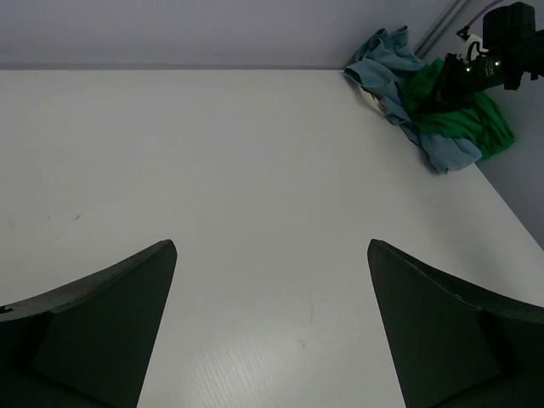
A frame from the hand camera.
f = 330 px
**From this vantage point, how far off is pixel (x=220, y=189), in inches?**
19.3 inches

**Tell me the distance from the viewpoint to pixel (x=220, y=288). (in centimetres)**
41.5 centimetres

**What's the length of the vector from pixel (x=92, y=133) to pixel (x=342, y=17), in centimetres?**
56.1 centimetres

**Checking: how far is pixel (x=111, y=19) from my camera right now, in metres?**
0.503 metres

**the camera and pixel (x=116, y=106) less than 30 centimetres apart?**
no

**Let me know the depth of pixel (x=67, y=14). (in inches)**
18.5 inches

